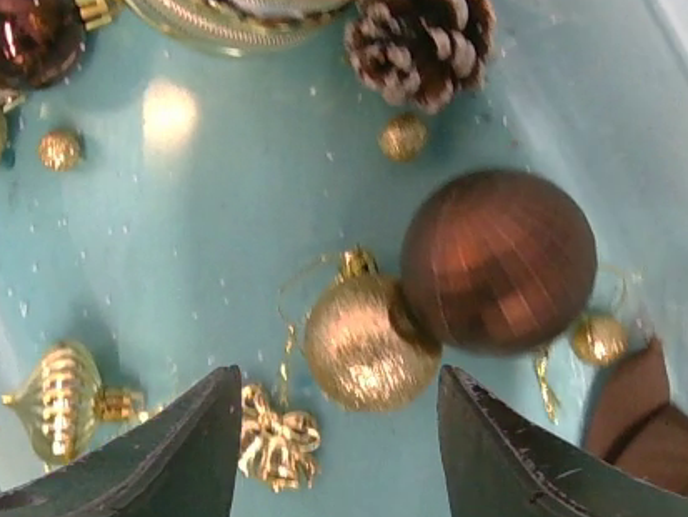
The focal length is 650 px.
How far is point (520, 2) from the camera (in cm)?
17.1
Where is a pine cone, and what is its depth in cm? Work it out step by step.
Position in the image: (418, 45)
Endpoints: (361, 12), (490, 44)
Apparent size = √((490 − 361)² + (44 − 12)²) = 133 px
Physical size ≈ 3.4 cm
Depth = focal length × physical size ÷ apparent size = 650 × 3.4 ÷ 133 = 16.6 cm
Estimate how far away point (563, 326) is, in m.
0.155
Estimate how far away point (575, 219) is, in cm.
15.0
